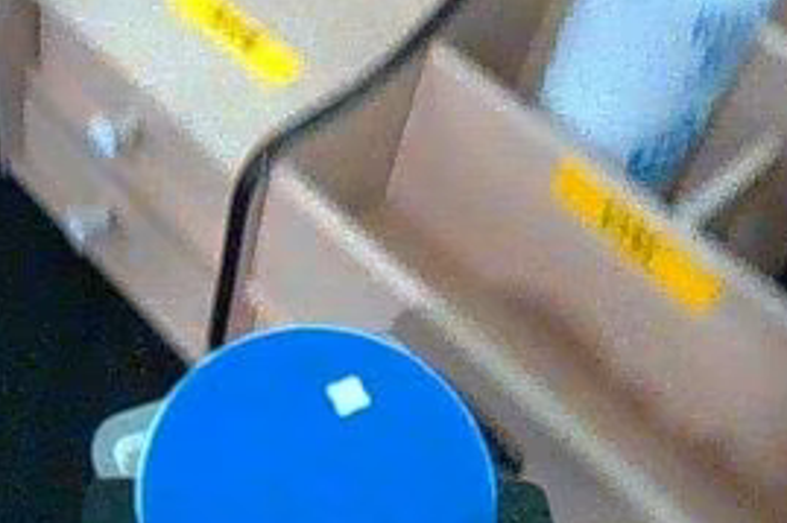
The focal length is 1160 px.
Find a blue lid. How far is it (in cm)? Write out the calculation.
Pixel: (317, 480)
Endpoints: (138, 505), (492, 505)
Size in the image = 492 − 138 = 354 px
Physical size ≈ 4.6 cm
Depth = focal length × physical size / size in the image = 1160 × 4.6 / 354 = 15.1 cm
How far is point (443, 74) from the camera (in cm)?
31.5
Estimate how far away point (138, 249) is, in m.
0.363
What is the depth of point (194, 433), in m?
0.152
